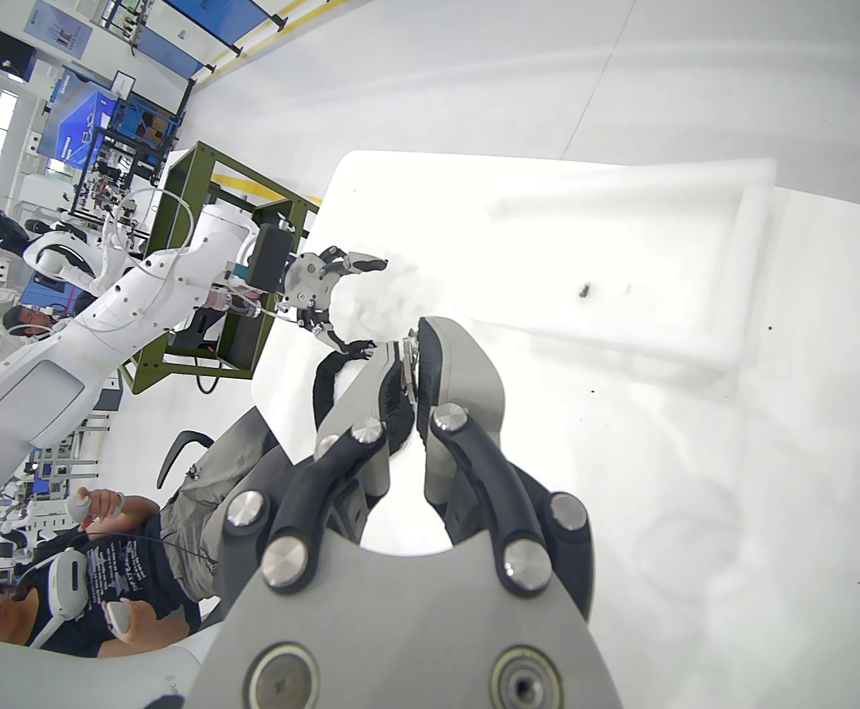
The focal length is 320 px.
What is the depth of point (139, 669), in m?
0.348
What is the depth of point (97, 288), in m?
1.771
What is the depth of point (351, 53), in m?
2.073
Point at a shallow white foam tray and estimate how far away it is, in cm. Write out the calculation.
Location: (664, 244)
Edges: (601, 346), (635, 167)
Size in the image = √((635 − 601)² + (346 − 167)²) = 182 px
Real size ≈ 16.4 cm
Distance from the camera = focal length × real size / size in the image = 320 × 16.4 / 182 = 28.8 cm
